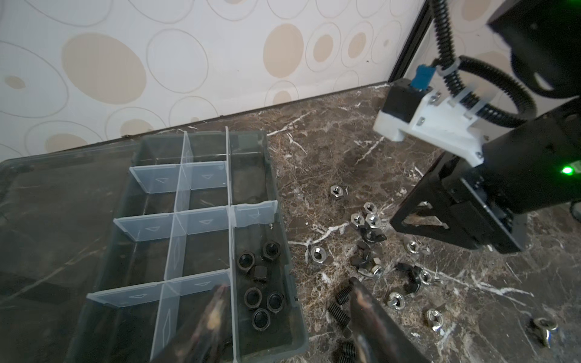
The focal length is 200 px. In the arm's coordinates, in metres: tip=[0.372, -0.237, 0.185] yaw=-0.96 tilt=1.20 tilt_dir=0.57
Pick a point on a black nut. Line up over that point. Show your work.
Black nut: at (247, 260)
Spot straight below the gripper: (271, 340)
Gap right in the picture ≈ -0.037 m
Gap up in the picture ≈ 0.078 m
Picture right, in the arm's axes = (cos(yaw), sin(yaw)) = (cos(-0.96), sin(-0.96)) = (0.574, -0.819)
Picture up, in the arm's axes = (-sin(yaw), cos(yaw)) = (0.819, 0.574)
Move = gap right × picture right + gap up × picture up = -0.037 × (0.574, -0.819) + 0.078 × (0.819, 0.574) = (0.043, 0.075) m
Target = tip + move = (0.372, -0.237) + (0.043, 0.075) = (0.415, -0.162) m
Length of the move = √(0.043² + 0.075²) = 0.086 m
Lined up already (within 0.02 m)? 0.086 ≥ 0.02, so no
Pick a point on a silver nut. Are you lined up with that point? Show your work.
Silver nut: at (336, 191)
Spot straight below the gripper: (271, 340)
Gap right in the picture ≈ 0.102 m
Gap up in the picture ≈ 0.198 m
Picture right, in the arm's axes = (cos(yaw), sin(yaw)) = (cos(-0.96), sin(-0.96)) = (0.574, -0.819)
Picture up, in the arm's axes = (-sin(yaw), cos(yaw)) = (0.819, 0.574)
Move = gap right × picture right + gap up × picture up = 0.102 × (0.574, -0.819) + 0.198 × (0.819, 0.574) = (0.221, 0.030) m
Target = tip + move = (0.372, -0.237) + (0.221, 0.030) = (0.593, -0.207) m
Length of the move = √(0.221² + 0.030²) = 0.223 m
Lined up (within 0.02 m)? 0.223 ≥ 0.02, so no
